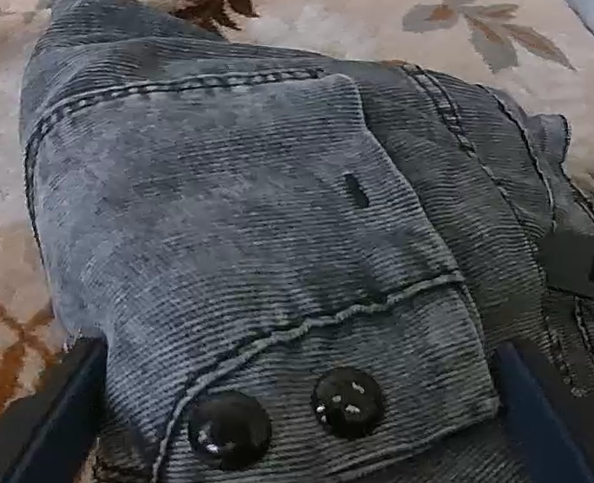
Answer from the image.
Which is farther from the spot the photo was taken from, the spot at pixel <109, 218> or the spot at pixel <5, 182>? spot at pixel <5, 182>
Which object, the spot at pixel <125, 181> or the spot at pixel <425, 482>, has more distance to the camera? spot at pixel <125, 181>
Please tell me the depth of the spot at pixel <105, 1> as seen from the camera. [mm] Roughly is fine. 162
